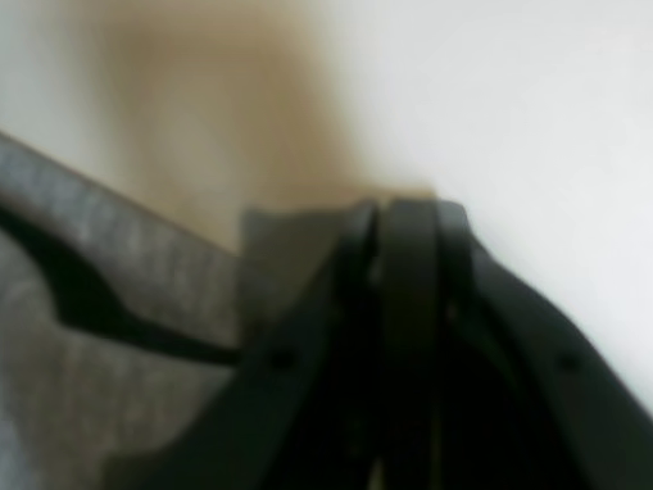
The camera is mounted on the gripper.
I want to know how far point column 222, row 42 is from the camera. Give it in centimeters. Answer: About 11.9 centimeters from the camera.
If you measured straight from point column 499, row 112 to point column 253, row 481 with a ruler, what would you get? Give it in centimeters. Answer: Just about 7.1 centimeters.
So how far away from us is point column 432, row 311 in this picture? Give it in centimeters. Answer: I'd say 8.7 centimeters.
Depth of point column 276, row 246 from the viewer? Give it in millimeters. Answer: The camera is 121 millimeters from point column 276, row 246.
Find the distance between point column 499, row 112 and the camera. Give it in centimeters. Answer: It's 11.0 centimeters away.
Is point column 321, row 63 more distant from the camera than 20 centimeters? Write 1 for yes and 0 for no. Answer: 0
